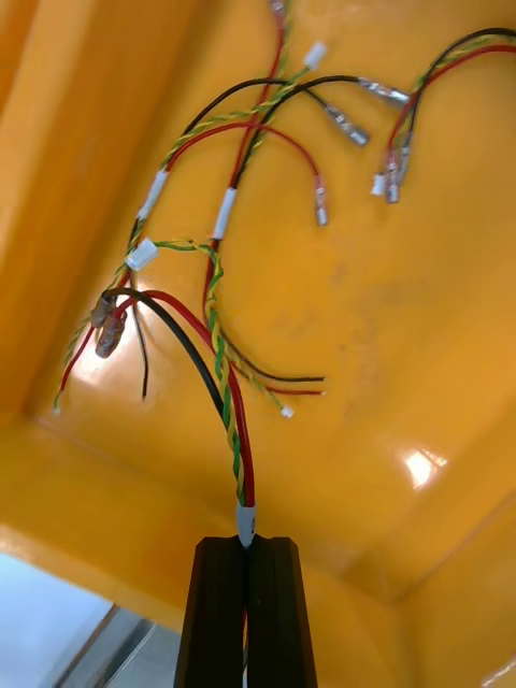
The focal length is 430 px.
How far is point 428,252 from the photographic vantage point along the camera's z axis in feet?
0.640

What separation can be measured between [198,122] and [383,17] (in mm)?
84

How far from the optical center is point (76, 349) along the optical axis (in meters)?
0.228

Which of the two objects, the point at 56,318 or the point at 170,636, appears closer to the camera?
the point at 56,318

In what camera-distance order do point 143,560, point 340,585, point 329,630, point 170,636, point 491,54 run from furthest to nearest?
point 170,636 → point 340,585 → point 329,630 → point 143,560 → point 491,54

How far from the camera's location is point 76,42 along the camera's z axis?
12.3 cm

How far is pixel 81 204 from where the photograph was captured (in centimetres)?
17.4

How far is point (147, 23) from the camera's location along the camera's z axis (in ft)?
0.479

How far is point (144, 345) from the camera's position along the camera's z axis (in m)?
0.223

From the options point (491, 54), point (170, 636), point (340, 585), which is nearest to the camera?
point (491, 54)

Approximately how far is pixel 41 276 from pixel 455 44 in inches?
7.52

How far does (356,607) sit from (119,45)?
0.310 metres

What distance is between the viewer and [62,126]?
13.7 cm

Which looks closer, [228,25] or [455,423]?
[228,25]

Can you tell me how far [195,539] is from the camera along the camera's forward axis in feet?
0.781

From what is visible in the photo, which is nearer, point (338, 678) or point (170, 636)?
point (338, 678)

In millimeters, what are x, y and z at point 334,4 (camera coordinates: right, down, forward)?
(34, -134, 166)

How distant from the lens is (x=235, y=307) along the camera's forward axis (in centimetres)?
21.2

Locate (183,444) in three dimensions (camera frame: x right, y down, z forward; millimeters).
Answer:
(-37, 57, 242)

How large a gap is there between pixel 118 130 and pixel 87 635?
33.7 centimetres

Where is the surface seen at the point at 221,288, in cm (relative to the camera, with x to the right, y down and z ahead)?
(-1.3, -2.7, 20.9)

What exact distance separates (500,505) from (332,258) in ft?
0.566

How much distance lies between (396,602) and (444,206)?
9.52 inches
